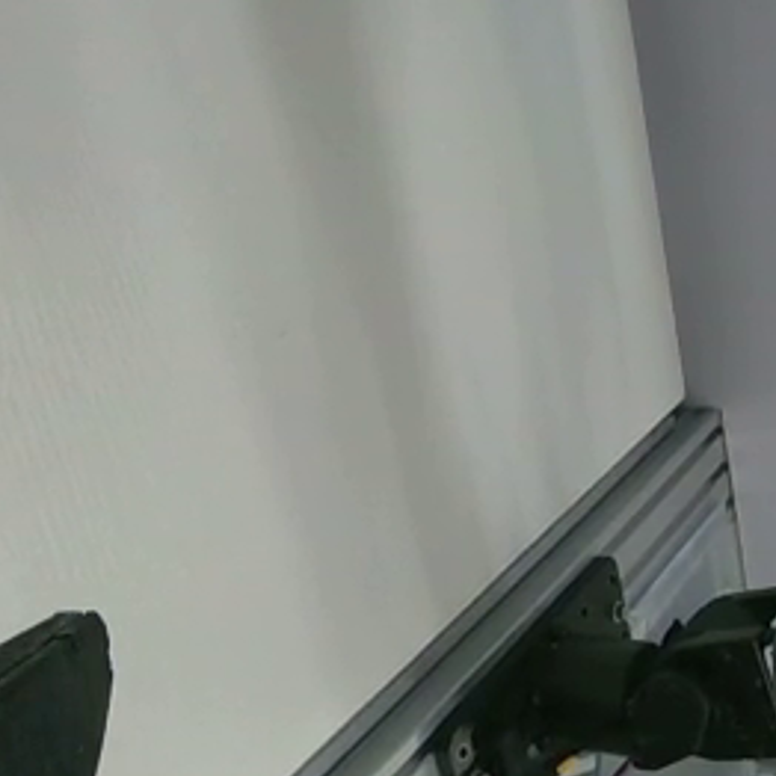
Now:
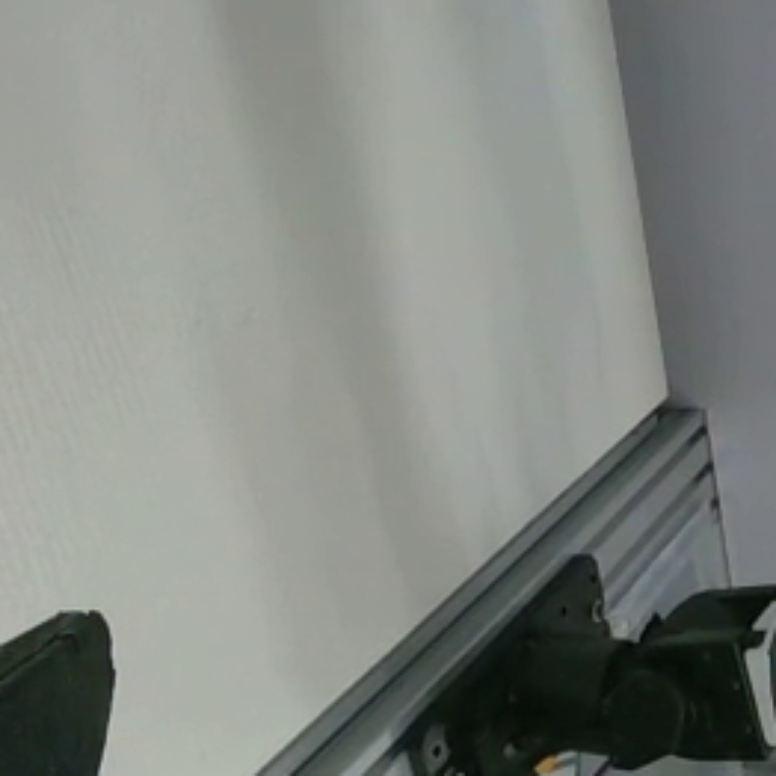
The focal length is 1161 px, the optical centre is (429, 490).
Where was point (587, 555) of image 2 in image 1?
[607, 556]
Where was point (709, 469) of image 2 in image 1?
[724, 469]
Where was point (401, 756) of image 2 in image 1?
[428, 759]
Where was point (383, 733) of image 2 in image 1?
[410, 736]
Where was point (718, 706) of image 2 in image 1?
[740, 705]
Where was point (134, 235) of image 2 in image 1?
[173, 249]
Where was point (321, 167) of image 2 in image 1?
[351, 177]
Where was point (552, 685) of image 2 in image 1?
[575, 687]
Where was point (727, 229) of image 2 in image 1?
[744, 231]
